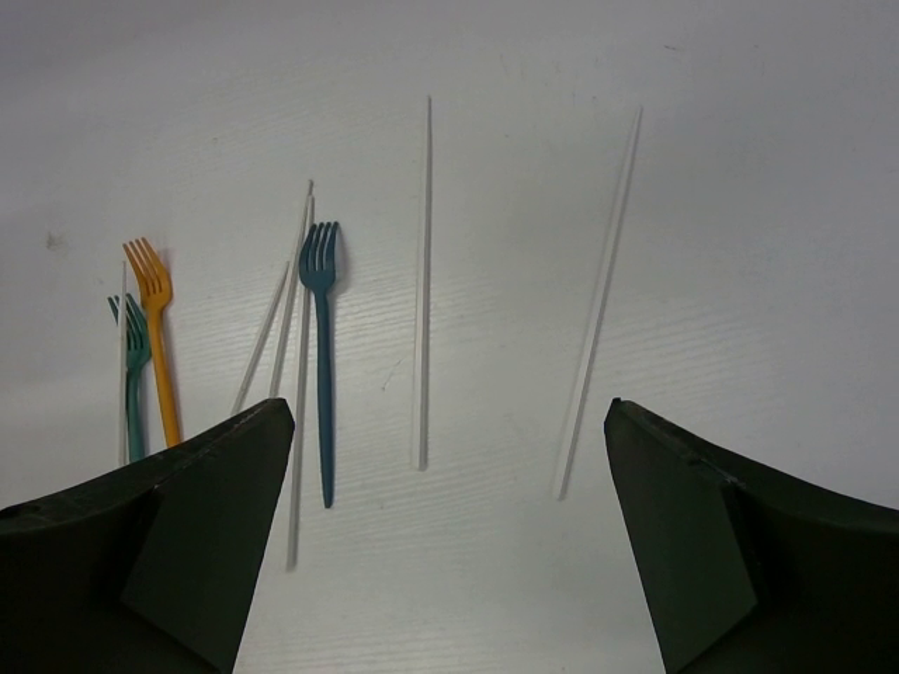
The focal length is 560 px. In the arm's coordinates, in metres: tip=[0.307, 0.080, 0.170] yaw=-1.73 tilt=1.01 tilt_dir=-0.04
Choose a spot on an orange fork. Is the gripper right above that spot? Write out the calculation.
Orange fork: pixel (159, 339)
Spot straight below the gripper: (506, 414)
Offset right in the image ≈ -0.227 m
Offset up in the image ≈ 0.050 m
Image right, in the arm's axes = (cos(yaw), sin(yaw)) = (cos(-1.73), sin(-1.73)) = (-0.159, -0.987)
Image up, in the arm's axes = (-sin(yaw), cos(yaw)) = (0.987, -0.159)
Move = offset right × image right + offset up × image up = -0.227 × (-0.159, -0.987) + 0.050 × (0.987, -0.159) = (0.085, 0.216) m
Target = tip + move = (0.307, 0.080) + (0.085, 0.216) = (0.392, 0.296) m
Distance to move = √(0.085² + 0.216²) = 0.232 m
Lined up (within 0.02 m)? 0.232 ≥ 0.02, so no
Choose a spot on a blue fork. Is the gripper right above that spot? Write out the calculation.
Blue fork: pixel (320, 358)
Spot straight below the gripper: (506, 414)
Offset right in the image ≈ -0.112 m
Offset up in the image ≈ 0.035 m
Image right, in the arm's axes = (cos(yaw), sin(yaw)) = (cos(-1.73), sin(-1.73)) = (-0.159, -0.987)
Image up, in the arm's axes = (-sin(yaw), cos(yaw)) = (0.987, -0.159)
Move = offset right × image right + offset up × image up = -0.112 × (-0.159, -0.987) + 0.035 × (0.987, -0.159) = (0.052, 0.105) m
Target = tip + move = (0.307, 0.080) + (0.052, 0.105) = (0.359, 0.185) m
Distance to move = √(0.052² + 0.105²) = 0.117 m
Lined up (within 0.02 m)? 0.117 ≥ 0.02, so no
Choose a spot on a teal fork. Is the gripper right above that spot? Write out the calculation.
Teal fork: pixel (134, 371)
Spot straight below the gripper: (506, 414)
Offset right in the image ≈ -0.246 m
Offset up in the image ≈ 0.029 m
Image right, in the arm's axes = (cos(yaw), sin(yaw)) = (cos(-1.73), sin(-1.73)) = (-0.159, -0.987)
Image up, in the arm's axes = (-sin(yaw), cos(yaw)) = (0.987, -0.159)
Move = offset right × image right + offset up × image up = -0.246 × (-0.159, -0.987) + 0.029 × (0.987, -0.159) = (0.068, 0.238) m
Target = tip + move = (0.307, 0.080) + (0.068, 0.238) = (0.375, 0.318) m
Distance to move = √(0.068² + 0.238²) = 0.248 m
Lined up (within 0.02 m)? 0.248 ≥ 0.02, so no
